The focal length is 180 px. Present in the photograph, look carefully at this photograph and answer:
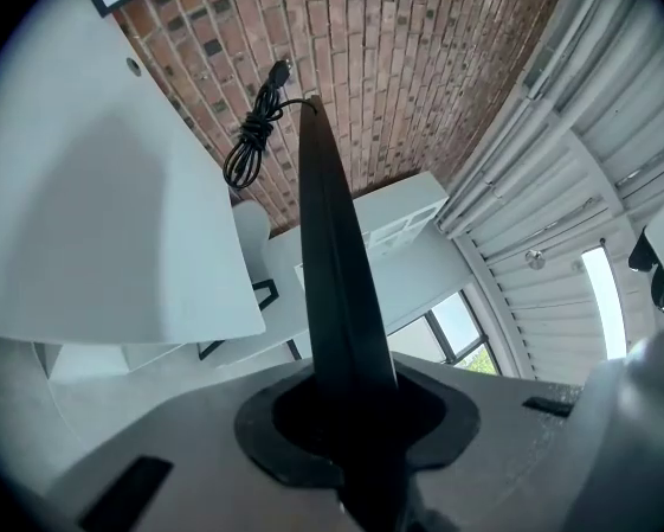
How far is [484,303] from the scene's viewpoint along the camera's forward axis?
2.038 m

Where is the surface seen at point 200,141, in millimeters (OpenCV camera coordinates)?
(-468, -430, 483)

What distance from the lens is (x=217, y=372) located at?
966mm

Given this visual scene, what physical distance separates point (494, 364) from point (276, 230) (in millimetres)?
3605

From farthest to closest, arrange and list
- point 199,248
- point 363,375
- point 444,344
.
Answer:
point 444,344, point 199,248, point 363,375

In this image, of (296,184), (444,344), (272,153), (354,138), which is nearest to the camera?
(272,153)

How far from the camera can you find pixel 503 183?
1042mm

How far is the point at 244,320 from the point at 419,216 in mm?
1290

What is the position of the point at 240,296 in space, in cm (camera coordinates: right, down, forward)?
(-22.2, 7.4, 41.3)

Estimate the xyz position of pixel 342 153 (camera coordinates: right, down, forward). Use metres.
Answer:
(0.046, -0.575, 0.826)

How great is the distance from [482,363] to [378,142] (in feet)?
11.032

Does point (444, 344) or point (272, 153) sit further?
point (444, 344)

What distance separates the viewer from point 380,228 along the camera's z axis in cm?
107.6

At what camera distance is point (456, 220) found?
190.7cm

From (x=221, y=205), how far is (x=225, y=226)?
3.56 inches

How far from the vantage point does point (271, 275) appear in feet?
3.452

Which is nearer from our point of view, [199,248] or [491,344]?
[199,248]

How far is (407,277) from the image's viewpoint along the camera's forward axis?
7.313ft

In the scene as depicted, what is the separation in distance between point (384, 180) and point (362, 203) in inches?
10.58

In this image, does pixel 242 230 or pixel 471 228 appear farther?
pixel 471 228

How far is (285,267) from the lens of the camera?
106.3 cm

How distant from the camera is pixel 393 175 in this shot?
3.811ft

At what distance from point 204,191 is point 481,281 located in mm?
2983
